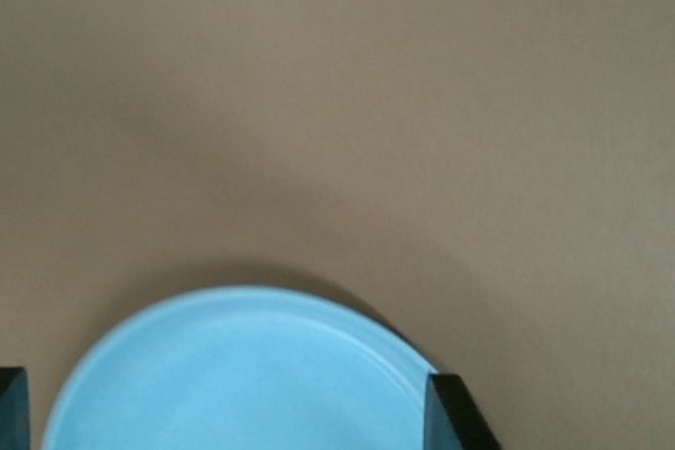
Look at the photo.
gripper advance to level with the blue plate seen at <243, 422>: 5.2in.
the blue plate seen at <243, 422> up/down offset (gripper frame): Down 2.8in.
